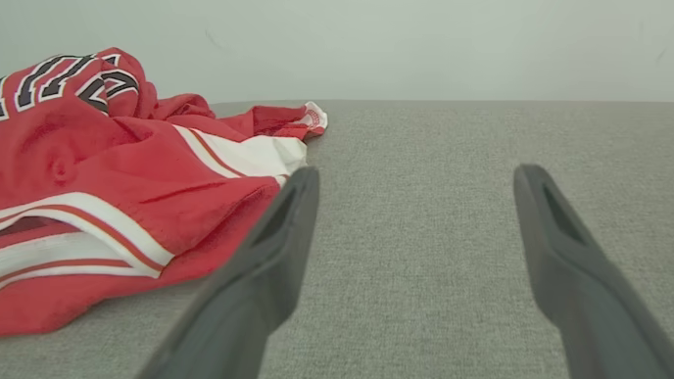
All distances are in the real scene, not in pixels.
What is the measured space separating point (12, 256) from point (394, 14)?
19.03 inches

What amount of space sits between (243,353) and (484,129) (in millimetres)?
354

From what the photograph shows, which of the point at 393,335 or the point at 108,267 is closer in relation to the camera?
the point at 393,335

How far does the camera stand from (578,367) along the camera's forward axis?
0.073 meters

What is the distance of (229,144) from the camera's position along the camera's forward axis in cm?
30.4

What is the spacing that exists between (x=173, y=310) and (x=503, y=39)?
507mm

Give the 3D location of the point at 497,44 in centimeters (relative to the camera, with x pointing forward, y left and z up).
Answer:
(59.1, -20.7, 19.0)

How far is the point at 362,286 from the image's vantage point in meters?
0.263

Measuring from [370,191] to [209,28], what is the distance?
1.416 ft

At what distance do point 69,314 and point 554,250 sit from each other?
0.265 metres

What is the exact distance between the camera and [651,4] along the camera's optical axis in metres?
0.527

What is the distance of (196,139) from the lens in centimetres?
29.3

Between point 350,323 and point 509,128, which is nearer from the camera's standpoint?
point 350,323

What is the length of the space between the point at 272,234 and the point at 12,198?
246 mm

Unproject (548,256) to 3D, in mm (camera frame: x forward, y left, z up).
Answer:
(82, -38, -12)

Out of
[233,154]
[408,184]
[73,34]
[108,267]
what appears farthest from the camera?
[73,34]

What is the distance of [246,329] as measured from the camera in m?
0.080

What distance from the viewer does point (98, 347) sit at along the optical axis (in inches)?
10.27

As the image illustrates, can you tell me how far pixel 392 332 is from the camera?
237mm

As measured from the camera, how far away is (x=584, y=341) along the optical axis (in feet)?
0.233

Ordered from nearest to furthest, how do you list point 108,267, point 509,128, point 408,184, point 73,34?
1. point 108,267
2. point 408,184
3. point 509,128
4. point 73,34

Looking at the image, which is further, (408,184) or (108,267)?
(408,184)

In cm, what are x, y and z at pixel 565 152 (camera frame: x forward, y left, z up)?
(34.5, -17.5, 2.9)
